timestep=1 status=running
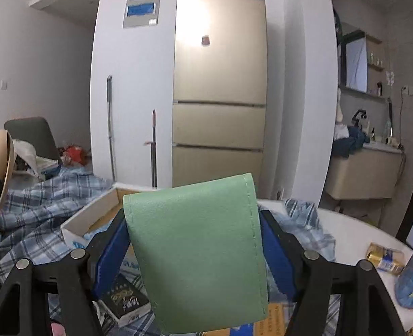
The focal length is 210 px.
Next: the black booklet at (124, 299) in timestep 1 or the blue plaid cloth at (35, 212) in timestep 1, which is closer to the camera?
the black booklet
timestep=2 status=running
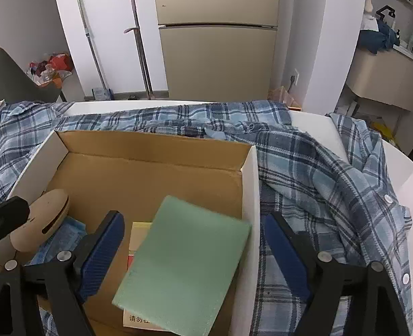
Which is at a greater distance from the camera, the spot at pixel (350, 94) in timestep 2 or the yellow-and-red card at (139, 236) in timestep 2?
the spot at pixel (350, 94) in timestep 2
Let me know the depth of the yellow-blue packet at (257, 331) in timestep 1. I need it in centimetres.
16.0cm
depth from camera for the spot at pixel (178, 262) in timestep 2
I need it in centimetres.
13.3cm
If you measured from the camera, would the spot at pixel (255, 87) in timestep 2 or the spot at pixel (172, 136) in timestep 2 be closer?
the spot at pixel (172, 136) in timestep 2
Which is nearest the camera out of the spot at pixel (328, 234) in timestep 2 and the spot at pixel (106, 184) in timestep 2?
the spot at pixel (328, 234) in timestep 2
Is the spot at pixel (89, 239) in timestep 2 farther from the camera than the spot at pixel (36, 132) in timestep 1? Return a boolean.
false
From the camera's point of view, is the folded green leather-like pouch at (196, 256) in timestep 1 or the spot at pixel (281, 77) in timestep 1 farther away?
the spot at pixel (281, 77) in timestep 1
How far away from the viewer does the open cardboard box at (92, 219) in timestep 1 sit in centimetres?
33.6cm
